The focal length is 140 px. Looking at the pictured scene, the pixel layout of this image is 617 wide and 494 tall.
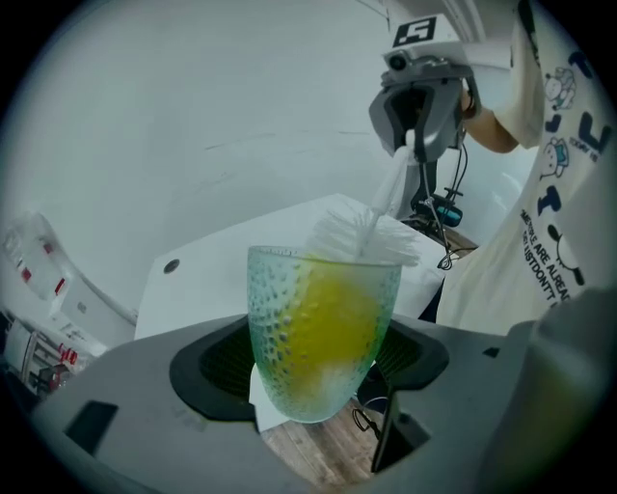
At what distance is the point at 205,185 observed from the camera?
1.828 ft

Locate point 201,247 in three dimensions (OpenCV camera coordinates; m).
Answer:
(-0.386, 0.010, 0.439)

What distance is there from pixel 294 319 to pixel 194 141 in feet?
2.527

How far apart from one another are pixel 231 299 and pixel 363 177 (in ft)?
3.681

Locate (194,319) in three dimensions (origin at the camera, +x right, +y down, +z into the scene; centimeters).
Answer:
(-25.7, 16.6, 24.7)

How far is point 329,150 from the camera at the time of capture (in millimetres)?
779

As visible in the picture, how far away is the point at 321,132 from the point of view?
2.286 feet

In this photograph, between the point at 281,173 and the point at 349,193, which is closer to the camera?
the point at 281,173

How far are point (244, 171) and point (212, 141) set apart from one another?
0.200m

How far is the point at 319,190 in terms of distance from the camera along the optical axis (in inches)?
34.96

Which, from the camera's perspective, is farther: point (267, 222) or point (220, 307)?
point (267, 222)

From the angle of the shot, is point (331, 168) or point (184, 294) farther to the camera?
point (331, 168)

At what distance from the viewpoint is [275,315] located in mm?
65

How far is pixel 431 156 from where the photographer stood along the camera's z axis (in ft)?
0.293

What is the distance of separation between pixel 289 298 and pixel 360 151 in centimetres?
111.7

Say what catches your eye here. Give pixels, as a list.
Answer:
- brush [365,236]
- dimpled clear glass cup [322,333]

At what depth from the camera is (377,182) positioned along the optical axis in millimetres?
1129

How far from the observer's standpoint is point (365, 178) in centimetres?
102.6
